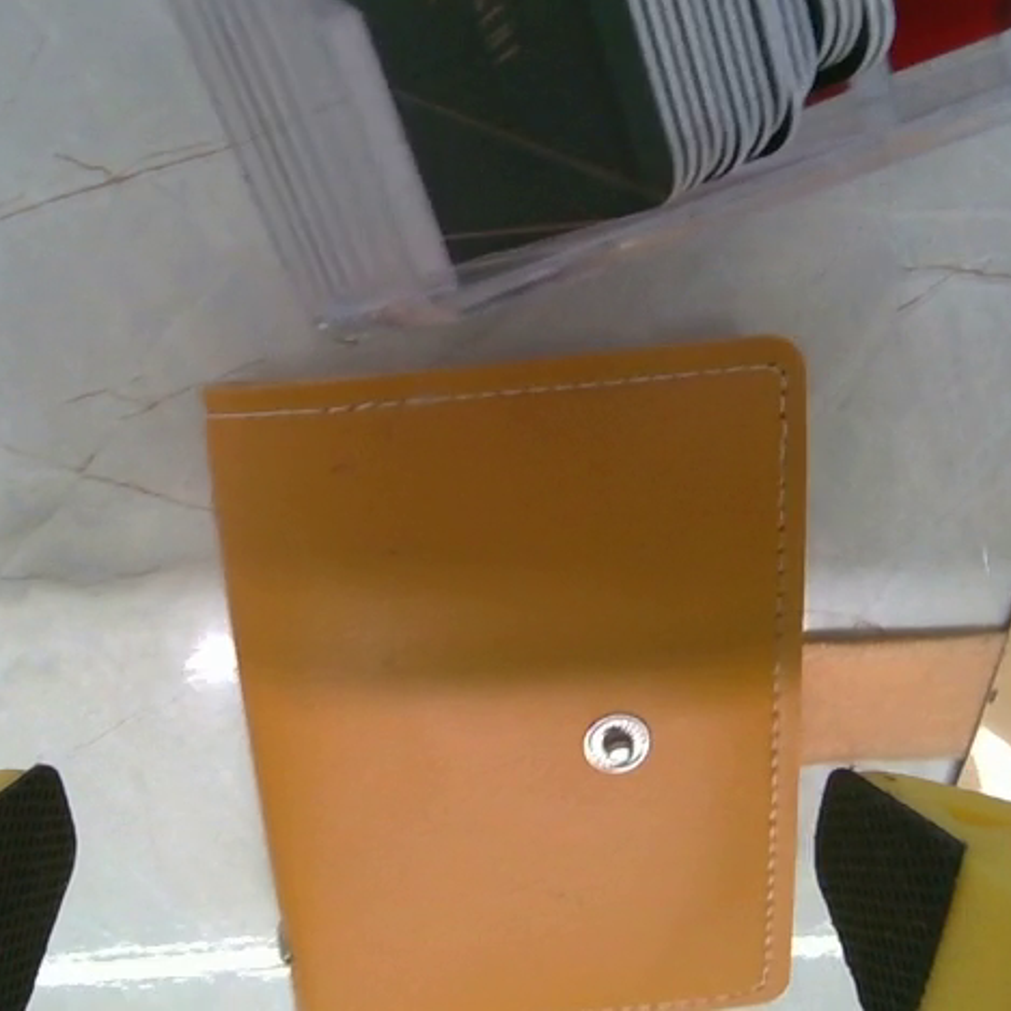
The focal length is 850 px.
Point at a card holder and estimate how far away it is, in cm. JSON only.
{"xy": [518, 578], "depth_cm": 10.8}
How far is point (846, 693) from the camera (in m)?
0.129
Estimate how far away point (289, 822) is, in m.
0.121
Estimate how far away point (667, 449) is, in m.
0.104
